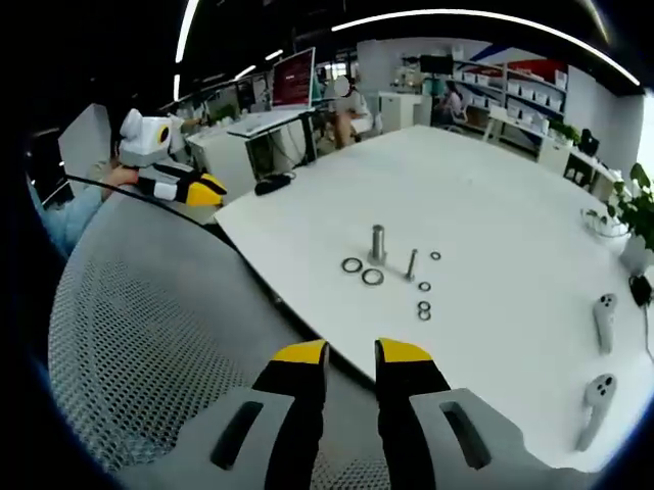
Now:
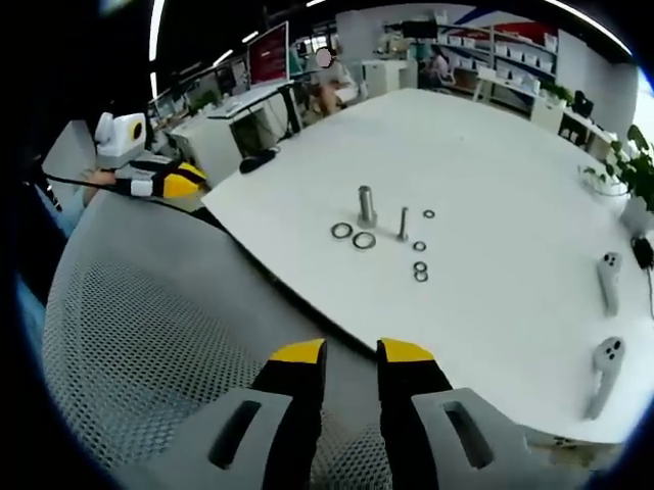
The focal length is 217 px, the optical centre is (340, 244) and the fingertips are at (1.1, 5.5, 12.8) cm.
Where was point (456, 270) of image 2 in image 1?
[457, 310]
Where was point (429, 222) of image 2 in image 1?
[435, 263]
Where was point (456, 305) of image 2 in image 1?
[455, 344]
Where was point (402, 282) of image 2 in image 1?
[406, 320]
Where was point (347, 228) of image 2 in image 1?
[358, 263]
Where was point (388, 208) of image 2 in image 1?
[397, 248]
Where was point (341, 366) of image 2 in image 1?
[343, 395]
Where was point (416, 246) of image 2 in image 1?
[421, 286]
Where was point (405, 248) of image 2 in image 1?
[411, 288]
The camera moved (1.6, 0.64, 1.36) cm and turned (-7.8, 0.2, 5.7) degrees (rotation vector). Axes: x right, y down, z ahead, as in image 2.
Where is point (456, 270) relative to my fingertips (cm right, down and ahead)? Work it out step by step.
In image 1: (457, 310)
Lens distortion: too large to triangulate
Depth by eye ≈ 26.4 cm
Right of the camera ≈ 15.8 cm
Down from the camera ≈ 3.4 cm
From the fingertips = (right, down, depth) - fingertips = (15.8, 3.4, 26.4) - (1.1, 5.5, 12.8) = (14.7, -2.1, 13.6) cm
If I closed now, would that point be between the fingertips? no
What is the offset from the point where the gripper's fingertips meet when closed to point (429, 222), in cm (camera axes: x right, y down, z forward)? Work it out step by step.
In image 1: (435, 263)
Lens distortion: small
Corrected for the turn = (435, 263) rotated by (7.8, -0.2, -5.7) degrees = (434, 224)
Parallax in x = 434 - 429 = 5 px, too small to triangulate
Depth by eye ≈ 32.3 cm
Right of the camera ≈ 14.2 cm
Down from the camera ≈ -3.7 cm
From the fingertips = (right, down, depth) - fingertips = (14.2, -3.7, 32.3) - (1.1, 5.5, 12.8) = (13.1, -9.2, 19.5) cm
If I closed now, would that point be between the fingertips? no
